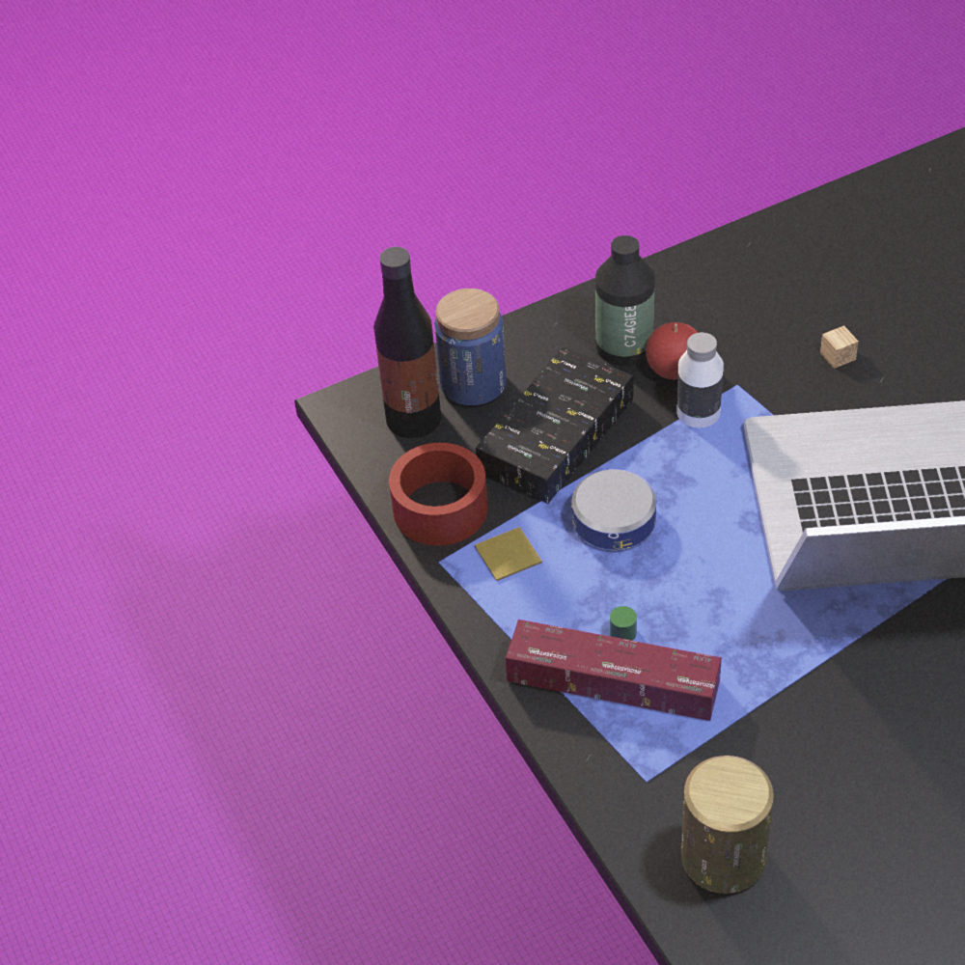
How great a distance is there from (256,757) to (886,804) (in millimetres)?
1054

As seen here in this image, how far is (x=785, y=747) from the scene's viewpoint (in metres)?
1.716

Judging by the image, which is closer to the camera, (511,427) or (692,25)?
(511,427)

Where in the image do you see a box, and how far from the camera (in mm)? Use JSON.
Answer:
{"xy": [555, 424], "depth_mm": 1946}

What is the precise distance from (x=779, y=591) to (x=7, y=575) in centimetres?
132.2

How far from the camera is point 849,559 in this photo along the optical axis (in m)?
1.724

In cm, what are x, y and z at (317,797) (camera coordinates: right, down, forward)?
(-21.5, 41.1, 244.0)

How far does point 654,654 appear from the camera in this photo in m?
1.743

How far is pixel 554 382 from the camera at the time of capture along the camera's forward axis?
1.986 metres

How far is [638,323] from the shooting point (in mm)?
2009

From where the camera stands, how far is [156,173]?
331.9cm

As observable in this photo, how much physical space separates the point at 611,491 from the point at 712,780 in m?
0.402

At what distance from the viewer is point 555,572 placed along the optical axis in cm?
186.4

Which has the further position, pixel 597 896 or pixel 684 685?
pixel 597 896

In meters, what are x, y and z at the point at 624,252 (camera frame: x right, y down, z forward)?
(0.149, -0.241, 1.956)

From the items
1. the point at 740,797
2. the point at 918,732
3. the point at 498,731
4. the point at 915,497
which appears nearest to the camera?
the point at 740,797

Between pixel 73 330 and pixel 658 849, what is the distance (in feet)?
5.668

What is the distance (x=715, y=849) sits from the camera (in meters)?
1.565
